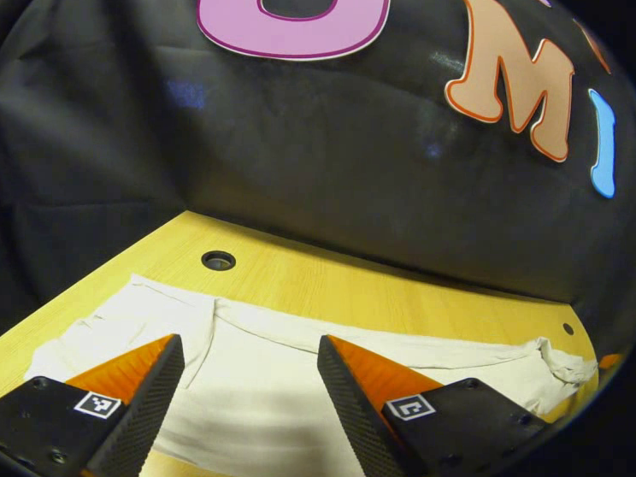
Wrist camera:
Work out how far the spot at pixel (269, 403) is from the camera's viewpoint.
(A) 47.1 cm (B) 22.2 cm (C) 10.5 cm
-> B
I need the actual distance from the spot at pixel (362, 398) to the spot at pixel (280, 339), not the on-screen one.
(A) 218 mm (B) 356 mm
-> A
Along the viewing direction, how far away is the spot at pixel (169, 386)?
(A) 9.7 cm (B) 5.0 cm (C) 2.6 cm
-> A
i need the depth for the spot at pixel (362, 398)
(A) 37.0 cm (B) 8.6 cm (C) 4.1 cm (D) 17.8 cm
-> B
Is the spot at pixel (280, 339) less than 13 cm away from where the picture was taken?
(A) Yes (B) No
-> B
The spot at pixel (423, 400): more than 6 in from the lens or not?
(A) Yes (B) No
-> B
